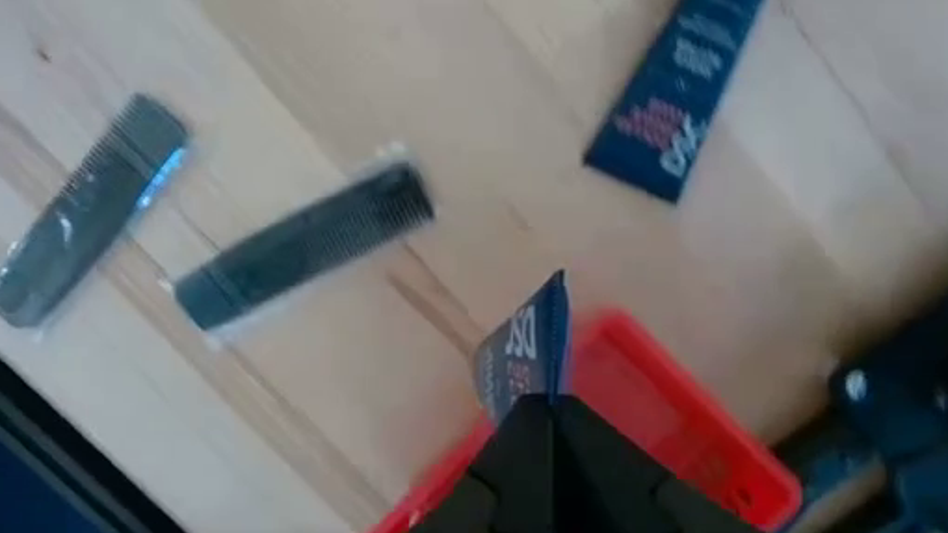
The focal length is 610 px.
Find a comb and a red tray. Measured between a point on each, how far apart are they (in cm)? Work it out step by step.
Comb: at (116, 182), depth ≈ 26.8 cm
Red tray: at (632, 381), depth ≈ 28.4 cm
Offset in the image plane ≈ 25.1 cm
Depth offset = 28.4 − 26.8 = 1.6 cm
Straight-line distance = √(offset in the image plane² + depth offset²) = √(25.1² + 1.6²) = 25.2 cm
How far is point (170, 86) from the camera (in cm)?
26.0
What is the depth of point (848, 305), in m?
0.276
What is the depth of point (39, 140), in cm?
26.6
